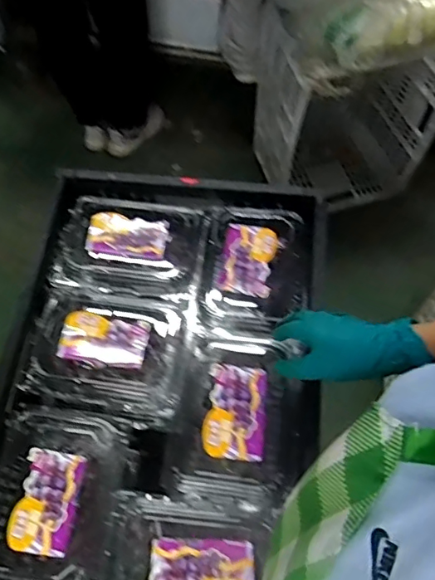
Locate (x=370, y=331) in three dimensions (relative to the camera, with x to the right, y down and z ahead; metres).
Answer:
(0.143, 0.039, 0.496)

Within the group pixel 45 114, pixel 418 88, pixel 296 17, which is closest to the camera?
pixel 296 17

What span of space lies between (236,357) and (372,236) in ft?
4.482

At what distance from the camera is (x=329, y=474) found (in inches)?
12.73

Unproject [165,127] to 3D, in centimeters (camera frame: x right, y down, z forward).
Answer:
(-21.8, -68.1, 218.3)

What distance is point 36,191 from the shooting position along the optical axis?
1.980 m

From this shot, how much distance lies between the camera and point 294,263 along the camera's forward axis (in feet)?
2.426

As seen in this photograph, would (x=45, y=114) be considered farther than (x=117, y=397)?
Yes

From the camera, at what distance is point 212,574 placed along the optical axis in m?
0.549

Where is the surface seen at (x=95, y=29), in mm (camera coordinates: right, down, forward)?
(-460, -983, 1958)

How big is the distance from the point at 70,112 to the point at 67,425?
1.663 meters

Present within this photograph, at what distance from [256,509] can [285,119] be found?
119.7 cm

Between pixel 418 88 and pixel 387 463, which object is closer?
pixel 387 463

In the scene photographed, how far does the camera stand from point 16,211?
1.909 metres

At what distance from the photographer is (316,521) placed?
0.318 metres

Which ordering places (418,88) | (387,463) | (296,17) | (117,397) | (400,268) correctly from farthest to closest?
1. (400,268)
2. (418,88)
3. (296,17)
4. (117,397)
5. (387,463)

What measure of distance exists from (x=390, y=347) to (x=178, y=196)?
17.19 inches

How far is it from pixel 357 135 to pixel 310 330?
1792 millimetres

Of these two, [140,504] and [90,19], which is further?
[90,19]

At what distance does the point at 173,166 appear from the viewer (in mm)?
2155

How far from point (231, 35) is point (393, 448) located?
73.15 inches

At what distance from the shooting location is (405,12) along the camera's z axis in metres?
1.254

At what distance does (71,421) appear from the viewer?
0.680m
